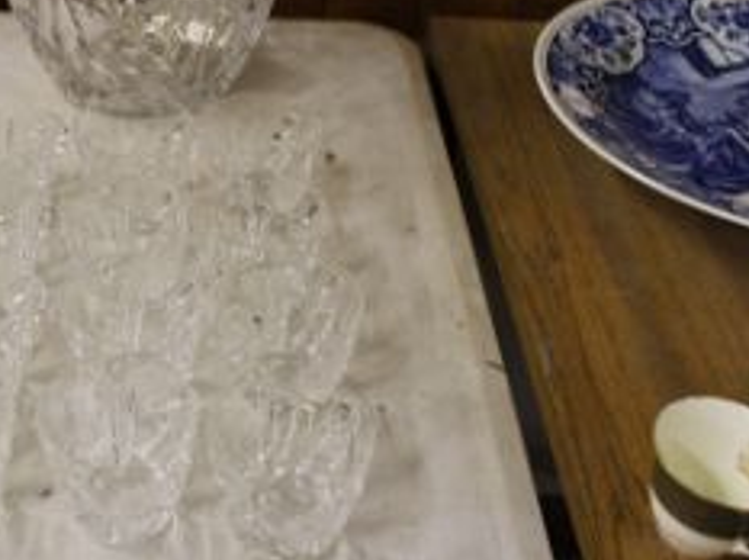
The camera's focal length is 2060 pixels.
Prompt: Quick one: depth of the small crystal cup seen at x=120, y=442? Round it.
Response: ~118 cm.

Prompt: i wonder if the small crystal cup seen at x=120, y=442 is wider than 4 cm
Response: Yes.

